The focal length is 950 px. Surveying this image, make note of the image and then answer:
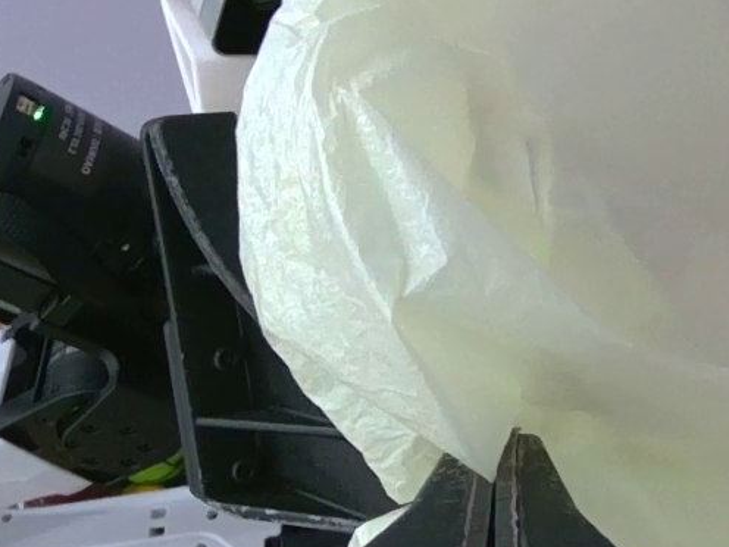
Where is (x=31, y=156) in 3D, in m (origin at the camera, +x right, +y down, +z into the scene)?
(-0.099, -0.034, 0.304)

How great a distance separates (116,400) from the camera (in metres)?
0.357

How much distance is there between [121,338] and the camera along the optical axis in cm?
34.6

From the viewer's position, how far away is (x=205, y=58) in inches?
11.02

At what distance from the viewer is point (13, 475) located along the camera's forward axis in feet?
1.325

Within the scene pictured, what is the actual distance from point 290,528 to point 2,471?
151 millimetres

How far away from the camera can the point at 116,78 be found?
69.9 centimetres

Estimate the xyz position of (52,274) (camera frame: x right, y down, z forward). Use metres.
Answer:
(-0.098, 0.001, 0.319)

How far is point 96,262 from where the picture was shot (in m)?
0.324

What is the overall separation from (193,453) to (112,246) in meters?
0.103

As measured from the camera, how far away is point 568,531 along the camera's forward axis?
3.68 inches

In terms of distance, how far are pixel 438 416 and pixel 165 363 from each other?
0.786 ft

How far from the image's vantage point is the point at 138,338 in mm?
349

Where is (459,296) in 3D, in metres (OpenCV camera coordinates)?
(0.014, 0.003, 0.139)

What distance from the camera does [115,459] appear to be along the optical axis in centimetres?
38.6
